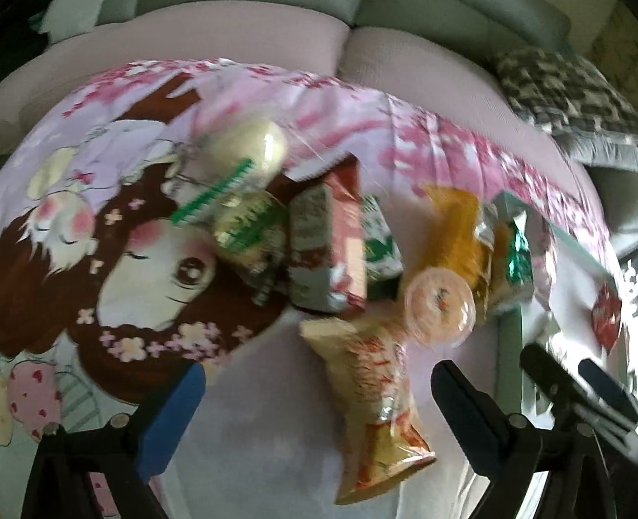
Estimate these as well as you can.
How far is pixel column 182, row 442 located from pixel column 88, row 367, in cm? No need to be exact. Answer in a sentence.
The distance is about 8 centimeters.
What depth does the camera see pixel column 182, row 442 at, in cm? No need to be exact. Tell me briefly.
12 centimeters.
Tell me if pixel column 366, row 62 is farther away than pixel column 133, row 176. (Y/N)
Y
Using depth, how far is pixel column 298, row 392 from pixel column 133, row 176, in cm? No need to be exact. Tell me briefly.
approx 20 centimeters
